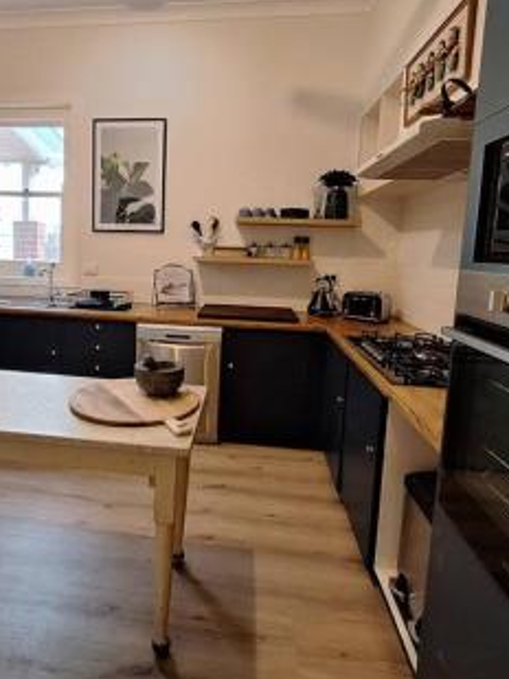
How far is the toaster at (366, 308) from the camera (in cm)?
310.9
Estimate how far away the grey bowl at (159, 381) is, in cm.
166.9
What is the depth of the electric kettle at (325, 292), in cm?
339.6
